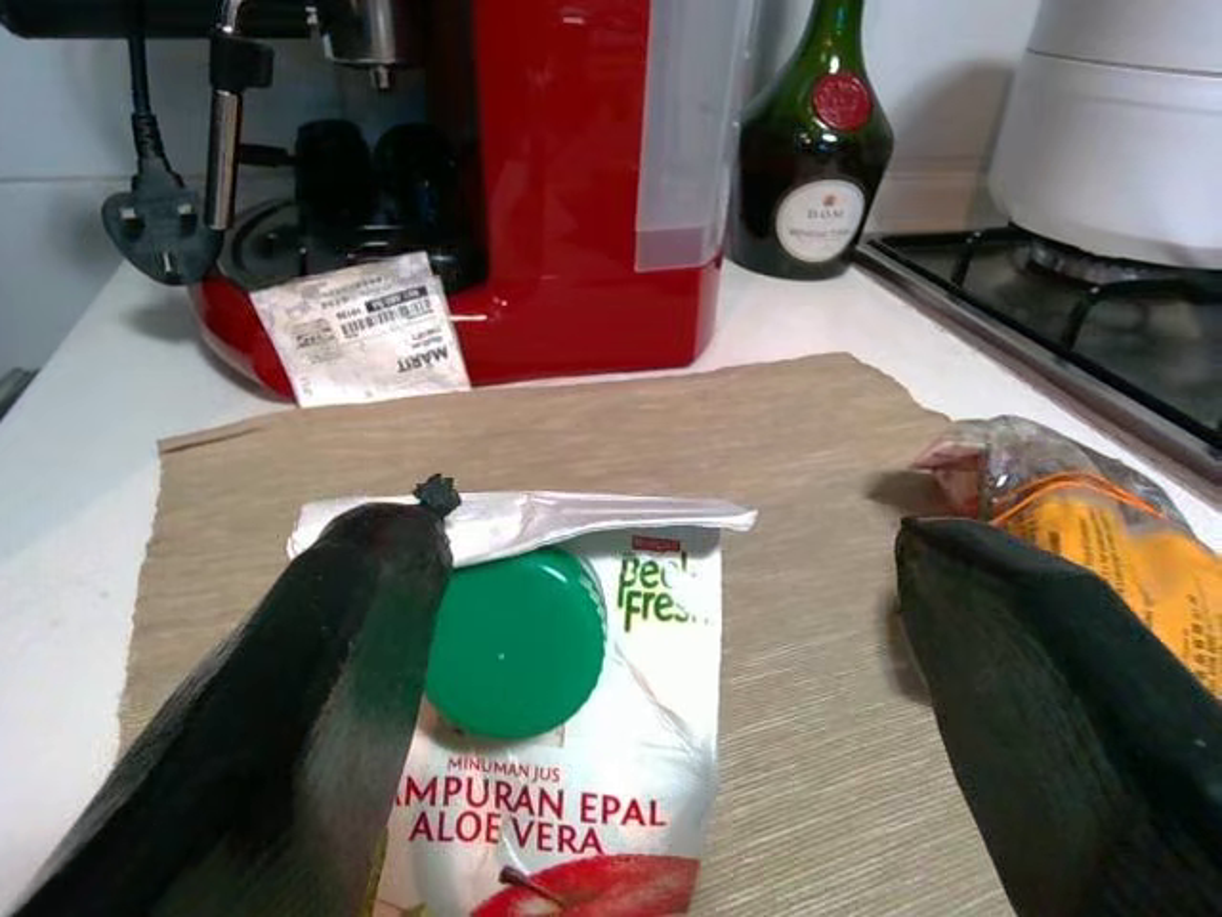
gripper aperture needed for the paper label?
I'd say 75 mm.
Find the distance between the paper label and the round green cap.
It comes to 251 mm.
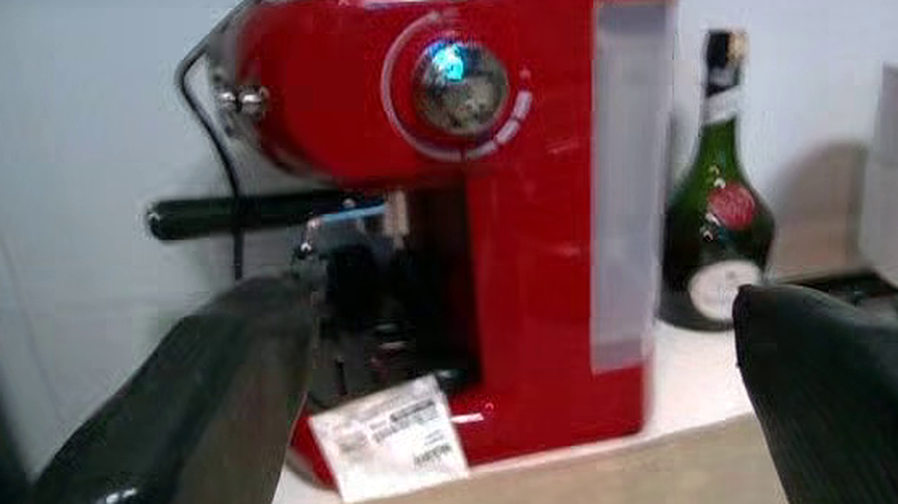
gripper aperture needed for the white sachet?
I'd say 76 mm.
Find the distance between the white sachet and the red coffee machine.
It comes to 158 mm.
